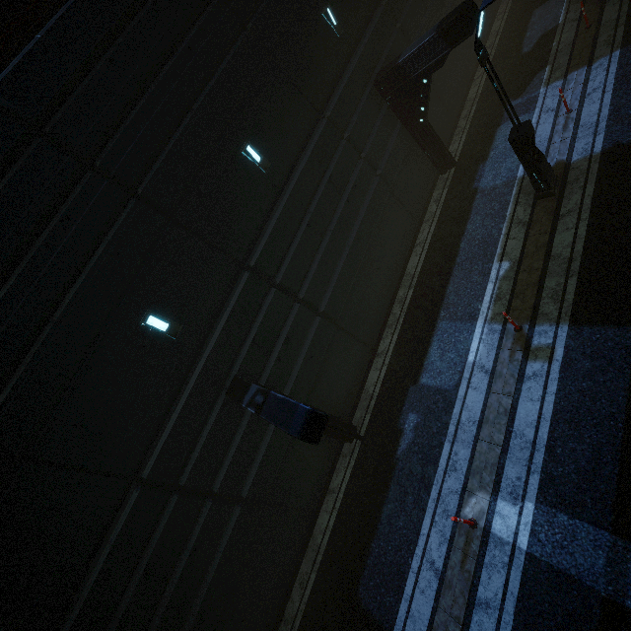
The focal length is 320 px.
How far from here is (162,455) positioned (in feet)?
25.2

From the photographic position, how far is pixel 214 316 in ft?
28.2

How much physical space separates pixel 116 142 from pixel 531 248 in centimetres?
1128

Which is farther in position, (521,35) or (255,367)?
(521,35)

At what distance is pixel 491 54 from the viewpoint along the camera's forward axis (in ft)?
52.0

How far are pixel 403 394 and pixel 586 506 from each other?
4932 mm

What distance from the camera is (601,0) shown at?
1201cm

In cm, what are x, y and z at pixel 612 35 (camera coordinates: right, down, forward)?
(1024, -966, 1087)

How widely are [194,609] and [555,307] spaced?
1222 cm

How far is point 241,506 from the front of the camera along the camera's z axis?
890 centimetres

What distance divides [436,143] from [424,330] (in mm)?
8111

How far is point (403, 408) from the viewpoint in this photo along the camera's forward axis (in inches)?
395

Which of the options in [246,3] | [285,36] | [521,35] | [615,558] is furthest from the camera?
[521,35]

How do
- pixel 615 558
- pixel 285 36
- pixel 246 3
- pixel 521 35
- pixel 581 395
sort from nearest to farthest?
pixel 615 558, pixel 581 395, pixel 246 3, pixel 285 36, pixel 521 35

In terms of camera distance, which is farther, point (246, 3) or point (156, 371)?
point (246, 3)

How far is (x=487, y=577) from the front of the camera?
21.9ft

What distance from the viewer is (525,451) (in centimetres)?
718

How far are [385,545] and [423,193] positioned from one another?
13097 millimetres

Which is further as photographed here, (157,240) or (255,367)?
(255,367)

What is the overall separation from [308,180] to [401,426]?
8.29 metres

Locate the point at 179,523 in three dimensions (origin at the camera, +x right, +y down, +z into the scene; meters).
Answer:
(-3.41, 5.22, 7.93)

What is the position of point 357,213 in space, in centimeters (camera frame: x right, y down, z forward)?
(151, -367, 1134)

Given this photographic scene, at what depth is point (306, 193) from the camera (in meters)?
10.1
